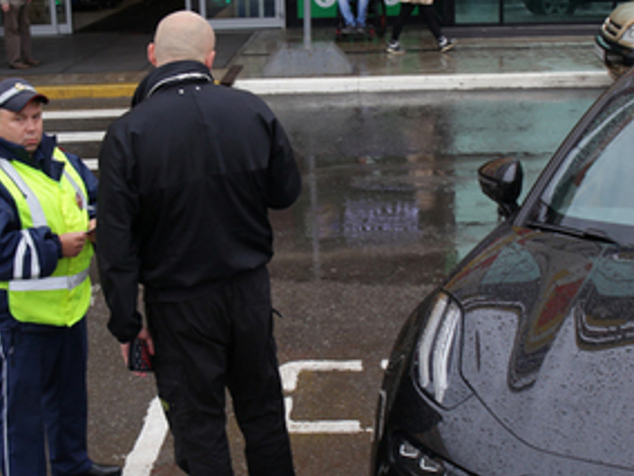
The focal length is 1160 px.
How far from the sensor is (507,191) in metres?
4.72

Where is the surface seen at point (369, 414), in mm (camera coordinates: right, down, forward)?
(243, 829, 5491)

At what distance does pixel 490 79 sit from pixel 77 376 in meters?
11.1

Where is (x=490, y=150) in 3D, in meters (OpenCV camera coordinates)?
(1.65, -0.84, 11.23)

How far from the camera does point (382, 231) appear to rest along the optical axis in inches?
340

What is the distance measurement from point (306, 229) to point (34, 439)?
455 cm

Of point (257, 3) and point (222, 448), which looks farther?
point (257, 3)

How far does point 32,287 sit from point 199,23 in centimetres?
114

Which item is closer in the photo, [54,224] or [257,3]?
[54,224]

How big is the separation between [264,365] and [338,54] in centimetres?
1248

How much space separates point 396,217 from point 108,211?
5.40 metres

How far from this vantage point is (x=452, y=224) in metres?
8.78

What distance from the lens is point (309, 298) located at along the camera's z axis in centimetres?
722

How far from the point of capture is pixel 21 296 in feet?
13.8

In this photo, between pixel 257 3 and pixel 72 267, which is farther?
pixel 257 3

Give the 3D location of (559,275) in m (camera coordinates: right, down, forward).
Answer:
(0.80, 0.12, 3.88)

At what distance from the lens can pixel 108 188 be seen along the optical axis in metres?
3.75

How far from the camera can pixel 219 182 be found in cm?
381

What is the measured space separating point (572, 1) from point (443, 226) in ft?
38.1

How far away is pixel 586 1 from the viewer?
19.2m

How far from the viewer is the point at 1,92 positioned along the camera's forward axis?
4.14 meters
